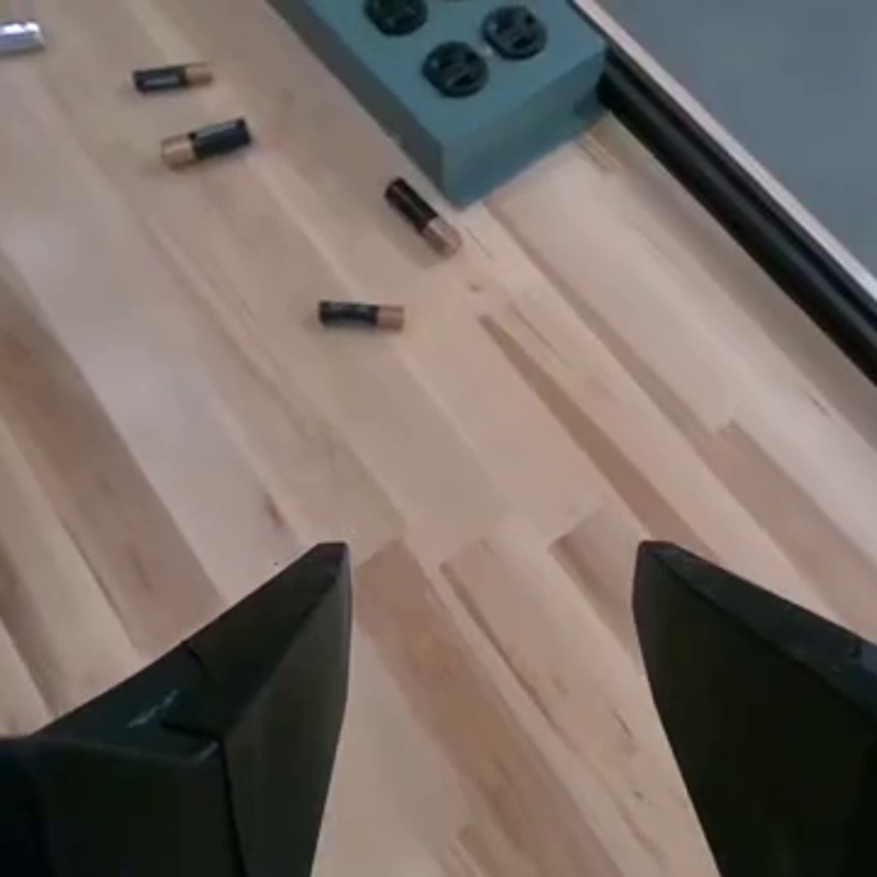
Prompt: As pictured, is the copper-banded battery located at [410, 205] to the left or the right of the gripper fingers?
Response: left

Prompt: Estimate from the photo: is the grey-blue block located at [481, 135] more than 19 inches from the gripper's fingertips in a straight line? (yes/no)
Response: No

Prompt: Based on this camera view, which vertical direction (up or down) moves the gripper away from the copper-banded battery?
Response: down

